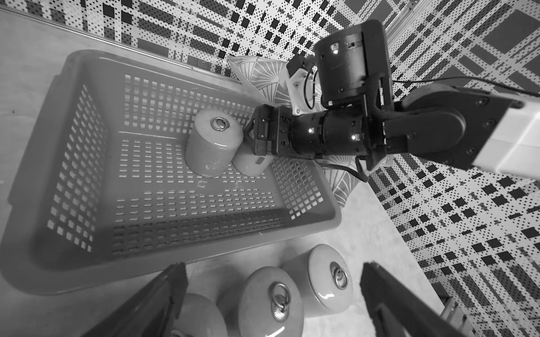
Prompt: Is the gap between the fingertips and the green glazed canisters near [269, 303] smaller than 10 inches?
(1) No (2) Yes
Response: (2) Yes

